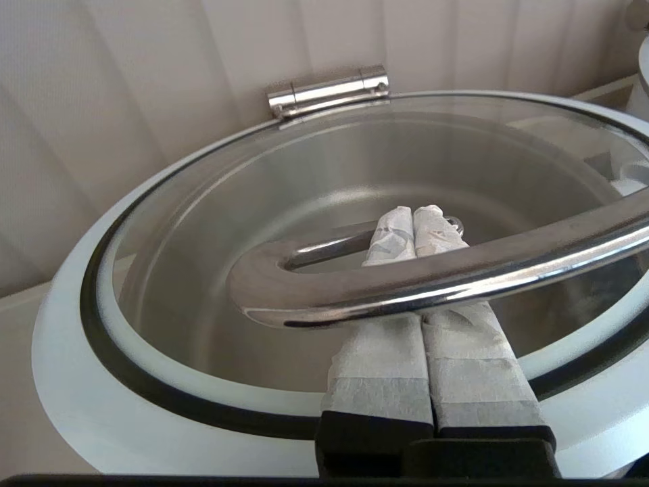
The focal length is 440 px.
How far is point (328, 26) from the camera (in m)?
0.401
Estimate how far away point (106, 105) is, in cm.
36.6
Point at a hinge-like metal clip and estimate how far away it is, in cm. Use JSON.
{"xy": [299, 99], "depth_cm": 41.4}
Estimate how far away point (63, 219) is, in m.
0.401
